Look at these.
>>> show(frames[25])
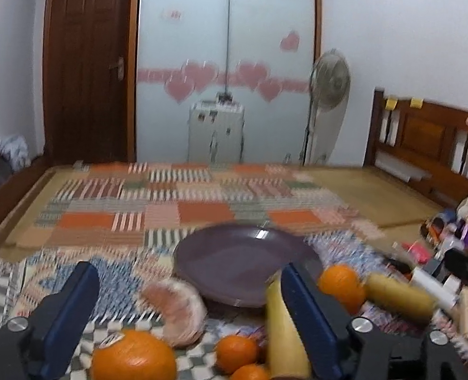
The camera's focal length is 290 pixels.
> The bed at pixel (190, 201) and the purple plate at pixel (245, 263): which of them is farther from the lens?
the bed
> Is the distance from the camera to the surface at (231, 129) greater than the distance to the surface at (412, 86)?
yes
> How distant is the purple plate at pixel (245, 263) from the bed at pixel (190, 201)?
~0.69 m
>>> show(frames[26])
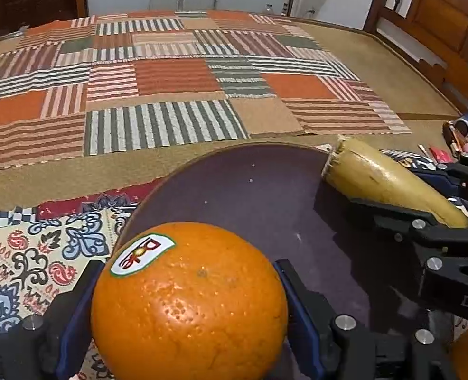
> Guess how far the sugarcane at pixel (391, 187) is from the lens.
~0.14 m
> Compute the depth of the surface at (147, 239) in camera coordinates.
~0.09 m
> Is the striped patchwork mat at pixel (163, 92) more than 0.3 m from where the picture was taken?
yes
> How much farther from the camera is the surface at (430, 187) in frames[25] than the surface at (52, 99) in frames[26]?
0.80 m
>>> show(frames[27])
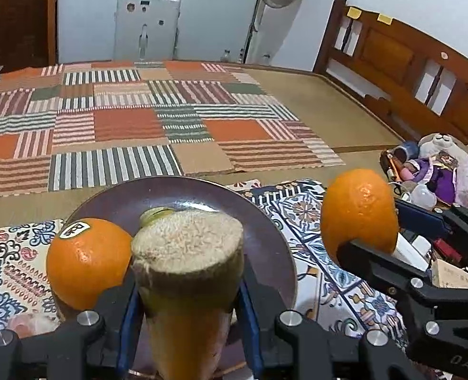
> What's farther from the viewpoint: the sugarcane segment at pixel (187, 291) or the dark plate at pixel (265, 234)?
the dark plate
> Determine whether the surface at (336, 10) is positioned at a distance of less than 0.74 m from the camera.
no
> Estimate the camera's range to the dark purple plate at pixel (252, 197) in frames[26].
~0.18 m
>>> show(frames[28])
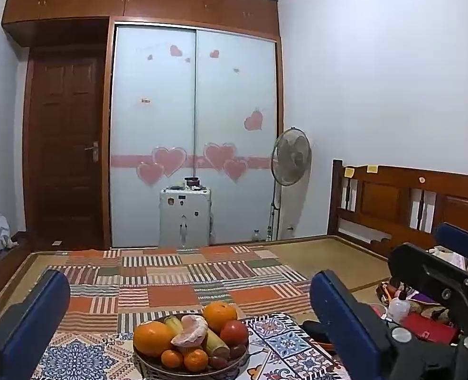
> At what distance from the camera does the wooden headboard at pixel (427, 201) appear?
~1.27 m
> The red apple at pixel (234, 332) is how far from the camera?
~0.44 m
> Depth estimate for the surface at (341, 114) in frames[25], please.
~2.10 m
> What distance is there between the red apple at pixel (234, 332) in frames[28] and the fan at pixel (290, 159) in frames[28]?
~1.78 m
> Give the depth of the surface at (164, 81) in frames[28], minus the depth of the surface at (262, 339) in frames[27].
2.17 m
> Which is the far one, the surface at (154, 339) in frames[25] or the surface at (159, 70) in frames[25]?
the surface at (159, 70) in frames[25]
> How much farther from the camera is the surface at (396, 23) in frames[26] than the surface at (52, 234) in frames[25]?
0.44 m
